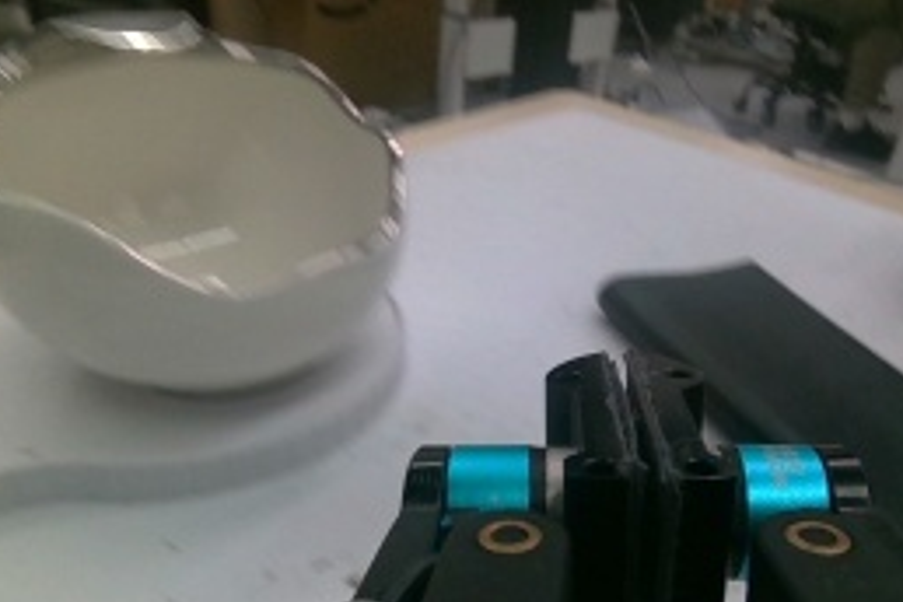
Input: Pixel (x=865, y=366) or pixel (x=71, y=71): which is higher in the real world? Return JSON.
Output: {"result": "pixel (x=71, y=71)"}
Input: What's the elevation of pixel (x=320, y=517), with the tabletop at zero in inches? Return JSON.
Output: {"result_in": 0.0}
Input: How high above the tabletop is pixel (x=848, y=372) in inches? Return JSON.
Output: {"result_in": 0.7}
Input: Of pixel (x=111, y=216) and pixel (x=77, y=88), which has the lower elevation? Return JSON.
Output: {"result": "pixel (x=111, y=216)"}
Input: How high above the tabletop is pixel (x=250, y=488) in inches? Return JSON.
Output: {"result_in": 0.0}
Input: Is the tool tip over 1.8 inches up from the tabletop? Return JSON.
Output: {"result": true}
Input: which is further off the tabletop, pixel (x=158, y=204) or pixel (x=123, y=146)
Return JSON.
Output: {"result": "pixel (x=123, y=146)"}
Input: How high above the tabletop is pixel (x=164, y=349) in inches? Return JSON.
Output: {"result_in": 1.9}
